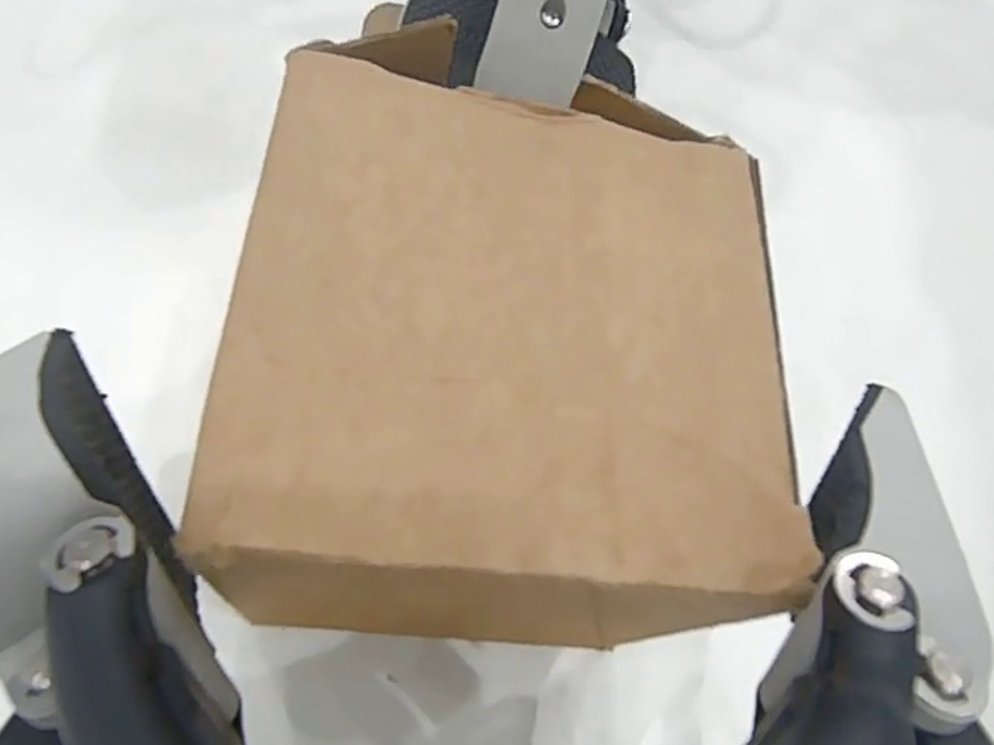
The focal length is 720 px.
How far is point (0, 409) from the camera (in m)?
0.084
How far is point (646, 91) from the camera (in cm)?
24.8
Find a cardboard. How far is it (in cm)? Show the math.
Position in the image: (494, 400)
Endpoints: (229, 312), (778, 357)
Apparent size = sqrt((778 - 229)^2 + (357 - 312)^2) = 551 px
True size: about 8.0 cm
Distance = focal length * true size / apparent size = 720 * 8.0 / 551 = 10.5 cm
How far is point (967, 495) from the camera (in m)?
0.207
